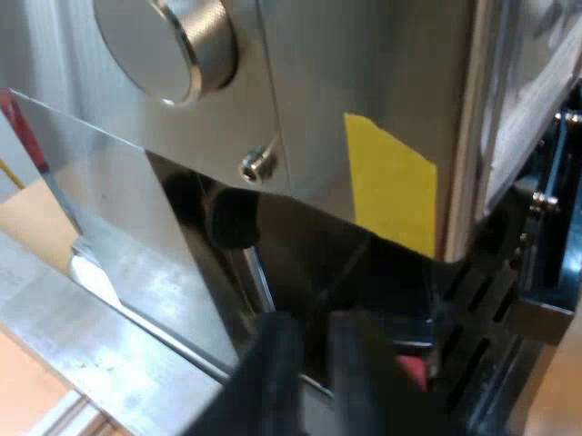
Measured from the camera, the pale wooden table at (27, 401) is 15.2 inches away.
The distance from the camera to the round steel knob at (169, 41) comes out to 5.6 inches.
Straight-line distance, the thin steel wand at (257, 277) to the round steel knob at (169, 41): 6.1 inches.
The camera sees the steel ledge at (90, 362) at a depth of 13.7 inches.
